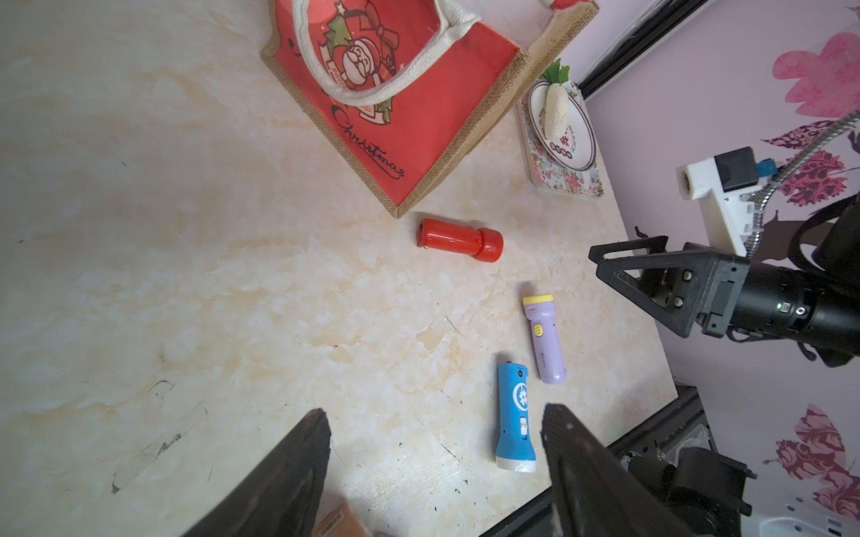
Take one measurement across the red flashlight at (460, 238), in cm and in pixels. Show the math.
True size: about 12.5 cm
Edge pixels: (417, 229), (502, 248)
Size in the image = sqrt((502 - 417)^2 + (248 - 229)^2) = 87 px
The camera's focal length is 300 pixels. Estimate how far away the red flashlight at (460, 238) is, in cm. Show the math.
Depth = focal length * true size / size in the image = 300 * 12.5 / 87 = 43.1 cm
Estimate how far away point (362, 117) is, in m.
0.331
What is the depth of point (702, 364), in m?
0.666
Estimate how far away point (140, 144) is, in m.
0.286
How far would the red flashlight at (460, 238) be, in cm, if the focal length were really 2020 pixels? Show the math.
Depth = focal length * true size / size in the image = 2020 * 12.5 / 87 = 290.2 cm
